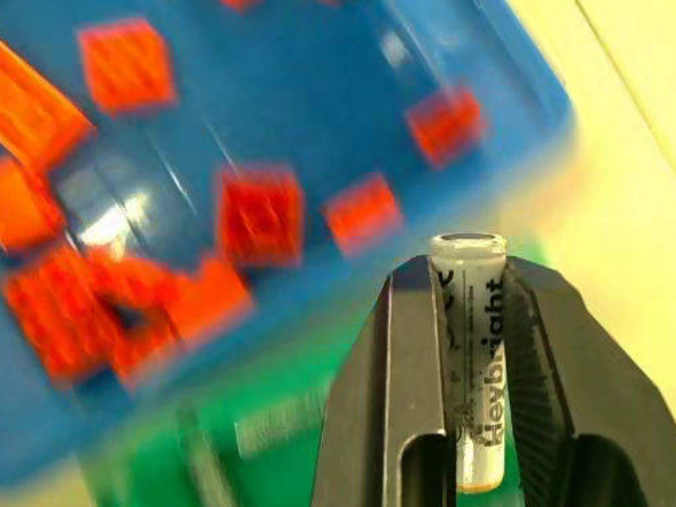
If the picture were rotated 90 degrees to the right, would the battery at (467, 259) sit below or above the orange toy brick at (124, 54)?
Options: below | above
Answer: below
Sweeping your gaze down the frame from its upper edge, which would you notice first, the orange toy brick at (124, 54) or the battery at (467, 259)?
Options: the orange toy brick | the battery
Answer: the orange toy brick
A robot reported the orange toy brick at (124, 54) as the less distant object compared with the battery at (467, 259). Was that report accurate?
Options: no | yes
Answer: no
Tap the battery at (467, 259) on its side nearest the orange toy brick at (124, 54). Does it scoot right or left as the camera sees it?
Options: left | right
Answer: right
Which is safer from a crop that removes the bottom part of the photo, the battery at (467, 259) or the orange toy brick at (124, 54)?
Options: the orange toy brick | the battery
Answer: the orange toy brick
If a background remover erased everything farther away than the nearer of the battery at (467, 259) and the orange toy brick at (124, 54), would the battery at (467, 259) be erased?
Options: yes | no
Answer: no
